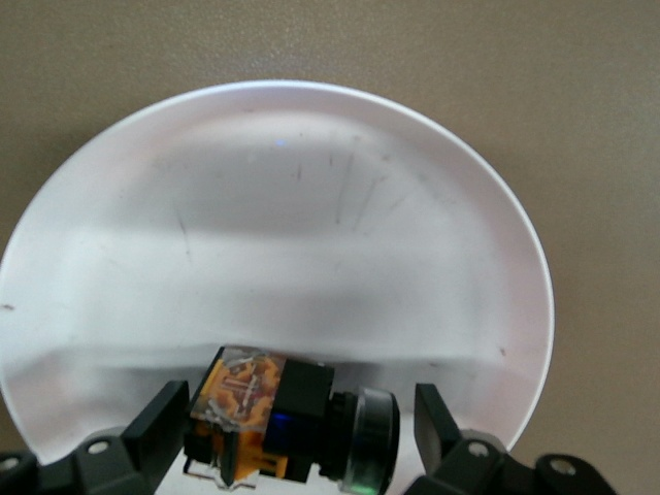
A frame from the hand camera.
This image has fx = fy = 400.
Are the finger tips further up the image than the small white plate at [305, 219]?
no
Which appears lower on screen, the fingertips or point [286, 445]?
point [286, 445]
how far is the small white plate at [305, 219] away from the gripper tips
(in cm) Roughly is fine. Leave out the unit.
8
